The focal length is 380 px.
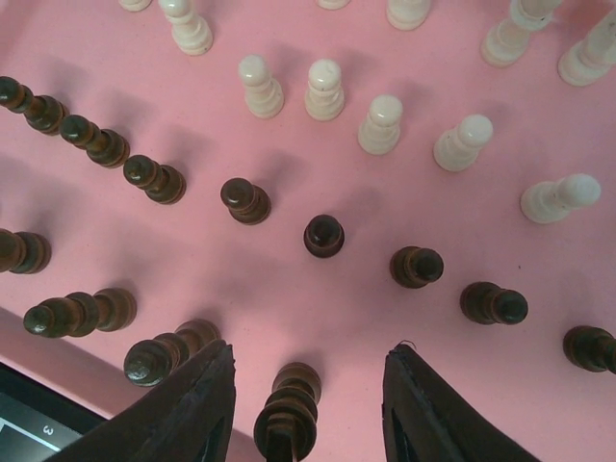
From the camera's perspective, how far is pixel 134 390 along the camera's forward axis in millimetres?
143

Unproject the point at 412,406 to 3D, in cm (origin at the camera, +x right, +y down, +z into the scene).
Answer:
(2.1, 3.5, 7.4)

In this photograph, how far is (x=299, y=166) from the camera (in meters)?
0.153

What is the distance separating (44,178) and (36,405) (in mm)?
89

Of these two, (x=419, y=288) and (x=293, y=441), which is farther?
(x=419, y=288)

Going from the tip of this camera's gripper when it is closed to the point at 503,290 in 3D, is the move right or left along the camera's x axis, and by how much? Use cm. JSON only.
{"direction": "right", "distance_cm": 6.2}

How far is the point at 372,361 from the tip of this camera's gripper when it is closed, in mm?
54

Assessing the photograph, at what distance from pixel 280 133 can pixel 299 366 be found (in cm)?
9.2

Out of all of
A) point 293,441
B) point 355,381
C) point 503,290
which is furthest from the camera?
point 355,381

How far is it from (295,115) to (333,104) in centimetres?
1.8

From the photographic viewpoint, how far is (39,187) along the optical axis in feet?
0.515

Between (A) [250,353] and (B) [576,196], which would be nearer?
(B) [576,196]

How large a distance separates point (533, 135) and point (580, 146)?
19mm

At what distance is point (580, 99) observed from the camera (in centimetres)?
15.1

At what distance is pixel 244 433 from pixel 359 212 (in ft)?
0.311

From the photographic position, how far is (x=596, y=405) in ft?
0.448

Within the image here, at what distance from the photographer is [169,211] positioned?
15.3 centimetres

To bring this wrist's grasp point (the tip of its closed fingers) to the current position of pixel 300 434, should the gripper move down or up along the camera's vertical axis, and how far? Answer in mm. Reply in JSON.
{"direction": "down", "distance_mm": 18}

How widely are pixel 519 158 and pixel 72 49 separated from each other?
19.6 cm

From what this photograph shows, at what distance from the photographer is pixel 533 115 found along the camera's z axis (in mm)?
151

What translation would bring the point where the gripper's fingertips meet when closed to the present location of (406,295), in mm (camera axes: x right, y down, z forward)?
(37, -9, 49)

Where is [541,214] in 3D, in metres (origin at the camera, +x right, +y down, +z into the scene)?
(0.087, -0.006, 0.140)

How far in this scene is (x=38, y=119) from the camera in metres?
0.150

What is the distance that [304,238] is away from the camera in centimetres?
14.5

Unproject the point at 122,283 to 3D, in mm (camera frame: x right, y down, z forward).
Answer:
(-75, 21, 150)

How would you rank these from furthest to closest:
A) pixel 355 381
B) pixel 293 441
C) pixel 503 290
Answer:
pixel 355 381 → pixel 503 290 → pixel 293 441

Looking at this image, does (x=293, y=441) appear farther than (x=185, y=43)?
No
